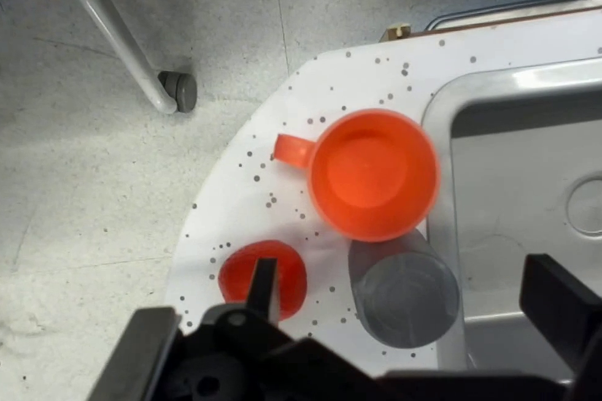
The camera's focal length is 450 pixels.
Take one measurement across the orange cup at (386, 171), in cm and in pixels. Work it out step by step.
Actual size: about 5.7 cm
Endpoints: (309, 195), (436, 156)
Size in pixels = sqrt((436 - 309)^2 + (195 - 156)^2) = 133 px
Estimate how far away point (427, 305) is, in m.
0.175
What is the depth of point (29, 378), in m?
0.894
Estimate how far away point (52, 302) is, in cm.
86.2
